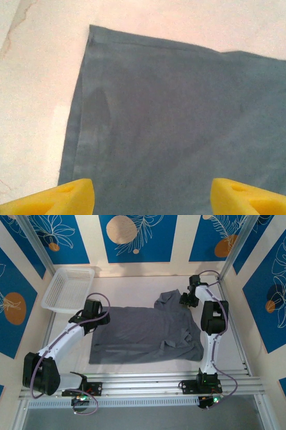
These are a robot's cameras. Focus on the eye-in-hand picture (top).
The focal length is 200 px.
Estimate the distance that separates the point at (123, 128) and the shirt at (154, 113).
Approximately 3.9 cm.
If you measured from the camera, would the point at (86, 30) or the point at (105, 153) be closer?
The point at (105, 153).
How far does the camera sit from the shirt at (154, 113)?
Approximately 23.6 cm.
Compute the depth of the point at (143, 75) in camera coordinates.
Approximately 24.6 cm.
